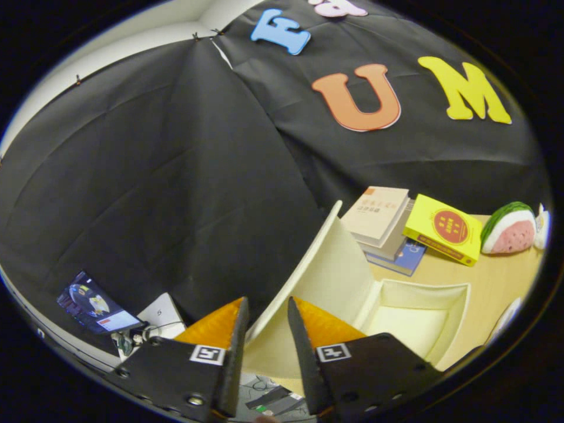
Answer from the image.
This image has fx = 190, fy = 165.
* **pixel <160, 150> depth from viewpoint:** 59.0 centimetres.
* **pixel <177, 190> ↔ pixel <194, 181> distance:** 8.4 centimetres.
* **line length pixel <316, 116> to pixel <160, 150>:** 67.1 centimetres.
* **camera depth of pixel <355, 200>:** 89.3 centimetres.
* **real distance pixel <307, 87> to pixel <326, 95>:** 9.6 centimetres.
